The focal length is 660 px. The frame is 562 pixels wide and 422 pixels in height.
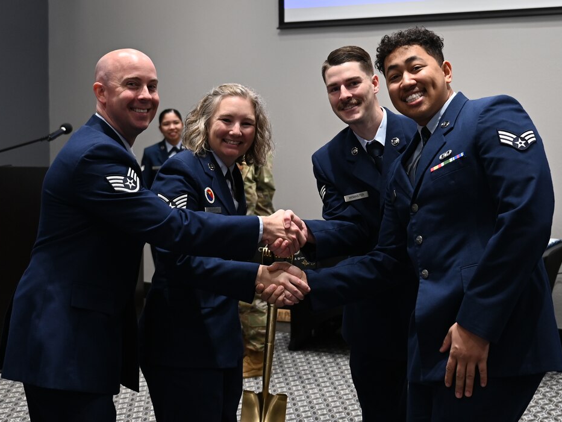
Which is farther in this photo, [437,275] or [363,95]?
[363,95]

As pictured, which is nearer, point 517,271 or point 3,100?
point 517,271

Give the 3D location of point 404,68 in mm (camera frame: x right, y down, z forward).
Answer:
(314, -362, 1667)

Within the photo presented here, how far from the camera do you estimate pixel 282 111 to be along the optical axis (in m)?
5.38

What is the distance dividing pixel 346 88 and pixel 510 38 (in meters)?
2.84

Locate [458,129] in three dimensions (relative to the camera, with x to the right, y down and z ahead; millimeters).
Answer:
(414, -190, 1531)

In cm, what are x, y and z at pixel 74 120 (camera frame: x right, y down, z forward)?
(-201, -88, 637)

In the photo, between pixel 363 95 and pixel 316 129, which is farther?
pixel 316 129

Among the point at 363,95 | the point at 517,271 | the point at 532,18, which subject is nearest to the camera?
the point at 517,271

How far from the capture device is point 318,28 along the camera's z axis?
5217mm

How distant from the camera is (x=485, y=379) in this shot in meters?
1.42

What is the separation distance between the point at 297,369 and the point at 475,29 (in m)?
2.69

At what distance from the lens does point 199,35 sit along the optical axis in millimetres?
5702

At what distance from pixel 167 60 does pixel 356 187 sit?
406cm

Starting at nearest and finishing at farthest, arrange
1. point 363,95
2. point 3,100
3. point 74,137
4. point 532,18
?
point 74,137
point 363,95
point 532,18
point 3,100

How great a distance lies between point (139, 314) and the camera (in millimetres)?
5059

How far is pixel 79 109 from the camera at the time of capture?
634 centimetres

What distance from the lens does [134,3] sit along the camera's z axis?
19.6 feet

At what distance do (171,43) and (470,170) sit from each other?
478cm

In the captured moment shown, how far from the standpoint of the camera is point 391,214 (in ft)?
6.23

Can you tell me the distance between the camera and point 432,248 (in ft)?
5.03

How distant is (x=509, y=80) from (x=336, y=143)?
277 cm

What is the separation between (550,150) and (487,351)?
3.51 meters
